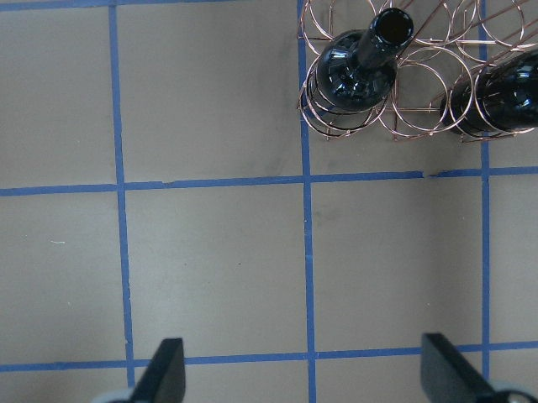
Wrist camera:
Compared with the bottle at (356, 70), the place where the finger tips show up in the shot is lower.
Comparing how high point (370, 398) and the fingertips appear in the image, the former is lower.
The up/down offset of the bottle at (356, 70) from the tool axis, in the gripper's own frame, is 0.151 m up.
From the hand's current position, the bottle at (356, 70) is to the right.
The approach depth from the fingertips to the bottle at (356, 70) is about 0.174 m.
